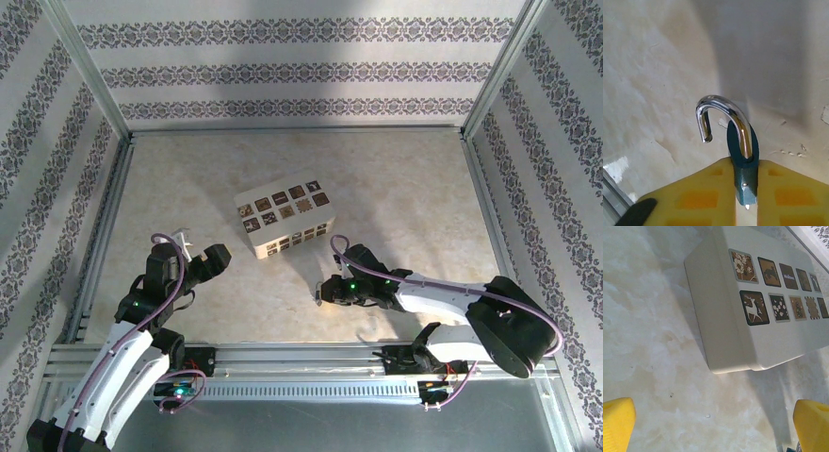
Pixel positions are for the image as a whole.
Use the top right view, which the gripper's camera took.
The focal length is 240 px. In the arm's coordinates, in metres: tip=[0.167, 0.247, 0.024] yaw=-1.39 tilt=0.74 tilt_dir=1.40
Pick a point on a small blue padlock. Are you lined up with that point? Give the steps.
Small blue padlock: pixel (747, 174)
Going straight down, the gripper lands at: (745, 172)
Error right in the image ≈ 0.005 m
Error up in the image ≈ 0.003 m
Image right, in the arm's axes = (cos(yaw), sin(yaw)) = (cos(-1.39), sin(-1.39)) = (0.180, -0.984)
Image up, in the arm's axes = (-sin(yaw), cos(yaw)) = (0.984, 0.180)
Move = error right × image right + error up × image up = 0.005 × (0.180, -0.984) + 0.003 × (0.984, 0.180) = (0.004, -0.004) m
Target = tip + move = (0.167, 0.247) + (0.004, -0.004) = (0.171, 0.243) m
Length of the move = √(0.004² + (-0.004)²) = 0.006 m
Lined up (within 0.02 m)? 0.006 < 0.02, so yes
